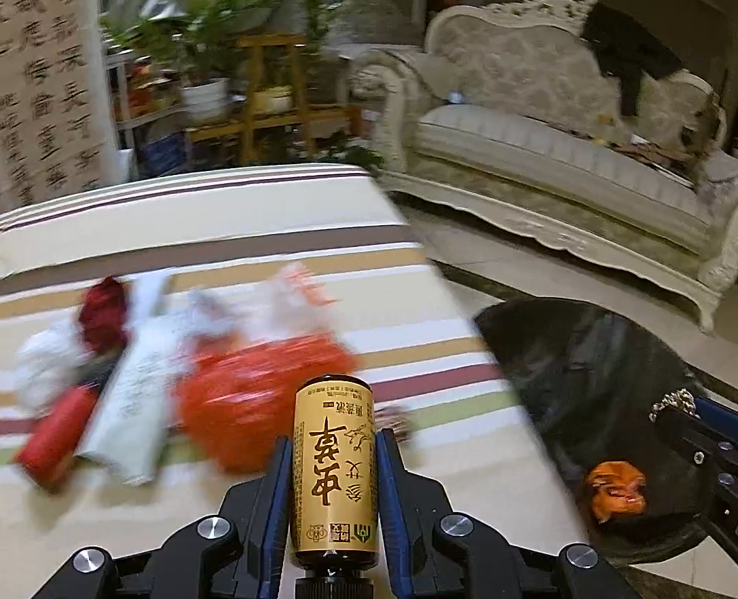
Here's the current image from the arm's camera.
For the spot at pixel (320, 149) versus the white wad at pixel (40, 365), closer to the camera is the white wad at pixel (40, 365).
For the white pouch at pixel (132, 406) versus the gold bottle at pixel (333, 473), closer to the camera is the gold bottle.
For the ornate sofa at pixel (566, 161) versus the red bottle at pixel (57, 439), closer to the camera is the red bottle.
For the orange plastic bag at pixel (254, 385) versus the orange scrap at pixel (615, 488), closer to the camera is the orange plastic bag.
